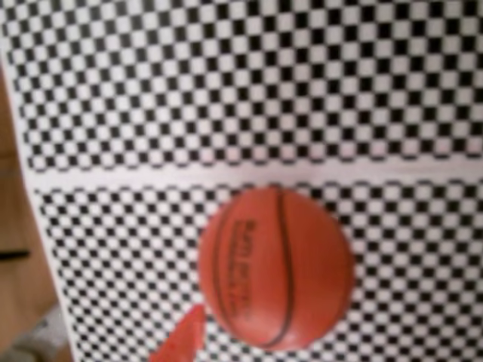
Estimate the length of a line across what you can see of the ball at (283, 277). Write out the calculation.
Real size: about 5.1 cm
Endpoints: (218, 212), (333, 327)
Size in the image = sqrt((333 - 218)^2 + (327 - 212)^2) = 163 px
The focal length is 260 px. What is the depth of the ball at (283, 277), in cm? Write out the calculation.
Distance = focal length * real size / size in the image = 260 * 5.1 / 163 = 8.1 cm
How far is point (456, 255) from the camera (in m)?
0.125
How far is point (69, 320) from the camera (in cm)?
16.6
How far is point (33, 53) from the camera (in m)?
0.126
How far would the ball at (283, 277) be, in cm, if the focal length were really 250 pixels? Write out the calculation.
Distance = focal length * real size / size in the image = 250 * 5.1 / 163 = 7.8 cm
